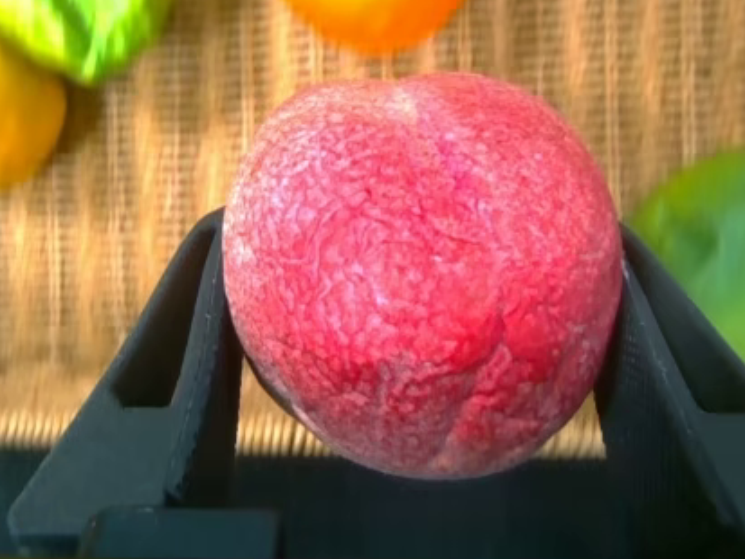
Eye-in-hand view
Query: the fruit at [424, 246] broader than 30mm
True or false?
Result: true
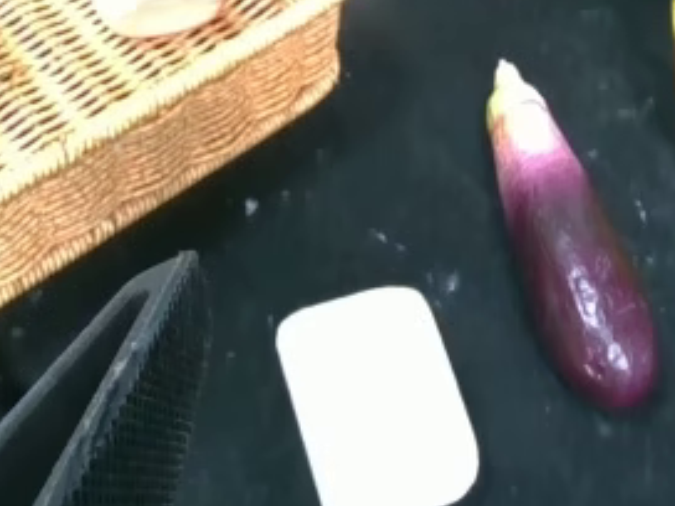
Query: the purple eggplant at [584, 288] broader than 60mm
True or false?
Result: false
